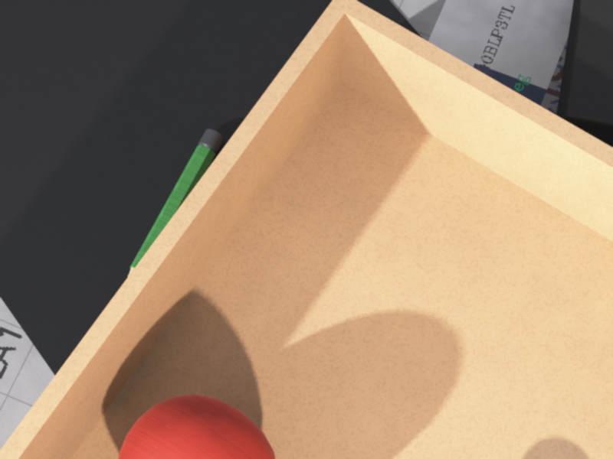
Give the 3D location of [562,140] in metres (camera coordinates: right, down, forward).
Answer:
(0.113, -0.039, 0.572)

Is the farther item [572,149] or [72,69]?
[72,69]

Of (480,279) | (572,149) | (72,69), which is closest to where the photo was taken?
(572,149)

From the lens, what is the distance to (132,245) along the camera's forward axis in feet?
2.084

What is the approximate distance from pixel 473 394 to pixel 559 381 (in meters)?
0.041

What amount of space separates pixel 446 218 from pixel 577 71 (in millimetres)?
95

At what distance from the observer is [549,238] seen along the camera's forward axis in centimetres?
63.1

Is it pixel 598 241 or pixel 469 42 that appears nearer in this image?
pixel 598 241

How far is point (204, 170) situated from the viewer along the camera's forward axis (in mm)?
641

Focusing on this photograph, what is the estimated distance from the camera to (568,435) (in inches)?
23.59

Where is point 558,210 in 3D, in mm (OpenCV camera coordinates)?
(124, -9, 636)

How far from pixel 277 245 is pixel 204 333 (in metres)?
0.056

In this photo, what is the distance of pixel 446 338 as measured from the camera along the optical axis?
0.615 m

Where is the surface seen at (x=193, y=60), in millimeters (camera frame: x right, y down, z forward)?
(-58, -88, 669)

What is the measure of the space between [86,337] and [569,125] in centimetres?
23.0

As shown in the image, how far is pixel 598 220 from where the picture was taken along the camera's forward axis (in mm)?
620

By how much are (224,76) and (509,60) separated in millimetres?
147

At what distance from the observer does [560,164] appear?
1.947 feet

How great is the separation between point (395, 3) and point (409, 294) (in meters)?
0.160

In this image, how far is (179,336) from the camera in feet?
2.023

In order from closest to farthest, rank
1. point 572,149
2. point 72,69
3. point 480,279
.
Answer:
1. point 572,149
2. point 480,279
3. point 72,69

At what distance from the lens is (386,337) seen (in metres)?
0.615
